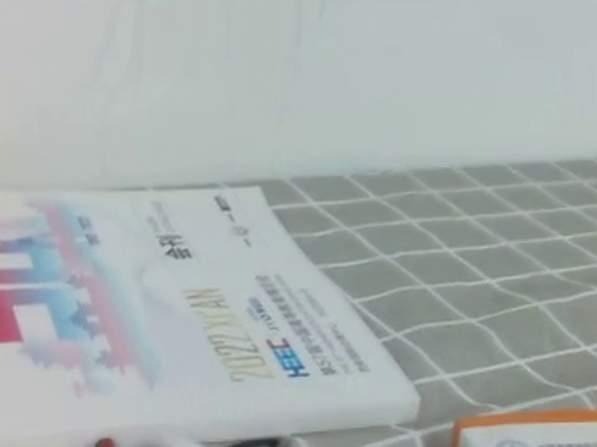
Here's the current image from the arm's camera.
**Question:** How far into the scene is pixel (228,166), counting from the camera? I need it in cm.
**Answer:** 66.8 cm

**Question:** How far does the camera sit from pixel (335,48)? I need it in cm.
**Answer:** 67.1 cm

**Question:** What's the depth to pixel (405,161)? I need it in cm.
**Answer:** 73.8 cm

